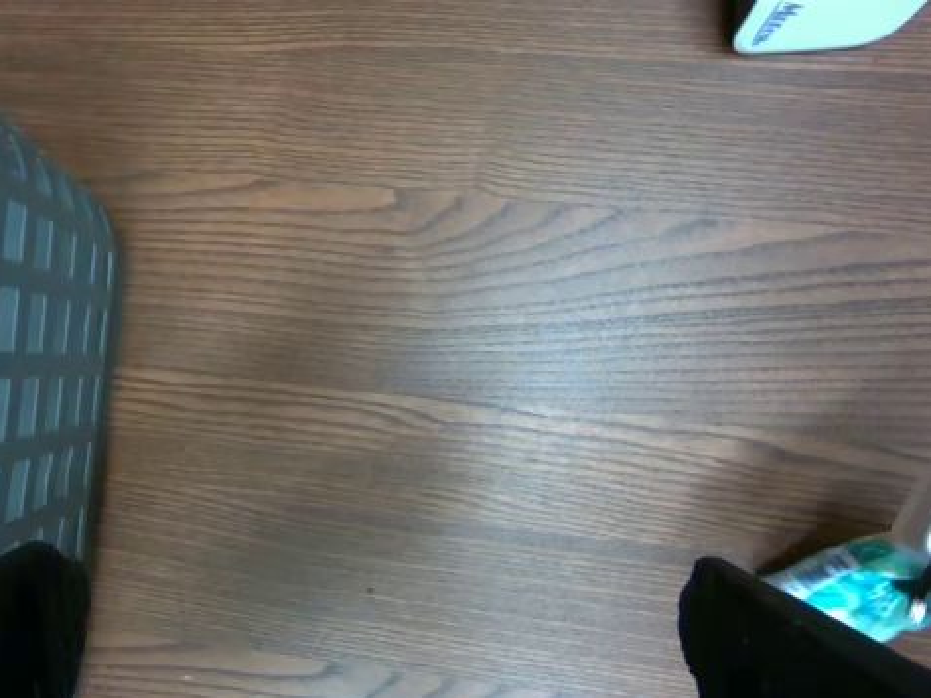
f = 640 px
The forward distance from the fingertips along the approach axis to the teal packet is 17 cm.
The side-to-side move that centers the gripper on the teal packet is 24 cm to the right.
